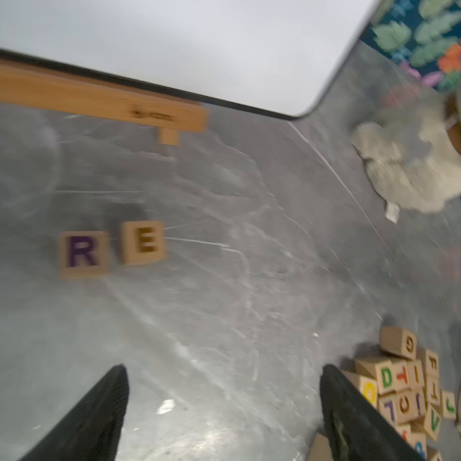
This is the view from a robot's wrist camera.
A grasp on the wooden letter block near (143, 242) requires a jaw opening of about 3.1 cm.
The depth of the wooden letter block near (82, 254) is 17.7 cm.
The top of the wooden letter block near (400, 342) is 3.0 cm above the tabletop.
